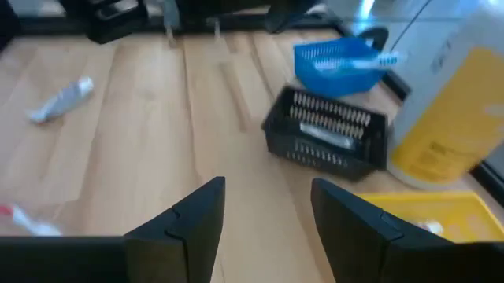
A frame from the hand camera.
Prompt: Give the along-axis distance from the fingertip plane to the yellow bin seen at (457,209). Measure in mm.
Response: 146 millimetres

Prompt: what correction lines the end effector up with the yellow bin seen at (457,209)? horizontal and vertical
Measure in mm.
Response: 223 millimetres to the right, 114 millimetres down

